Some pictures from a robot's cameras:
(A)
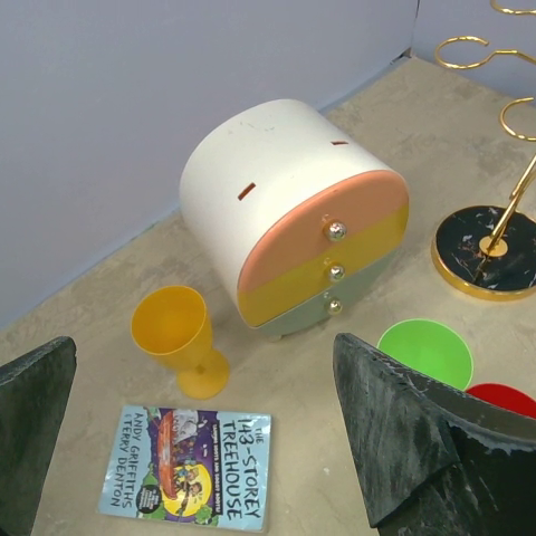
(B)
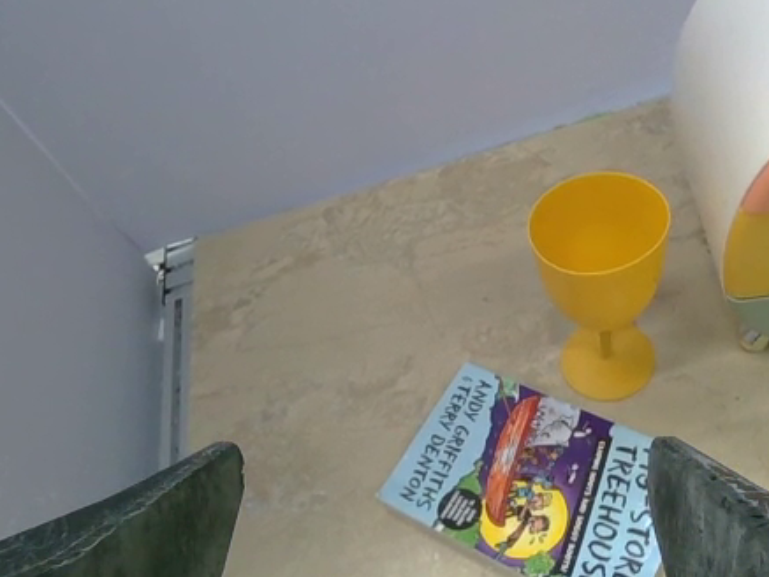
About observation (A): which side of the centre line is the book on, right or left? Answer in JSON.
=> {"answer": "left"}
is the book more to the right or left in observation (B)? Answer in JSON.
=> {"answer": "right"}
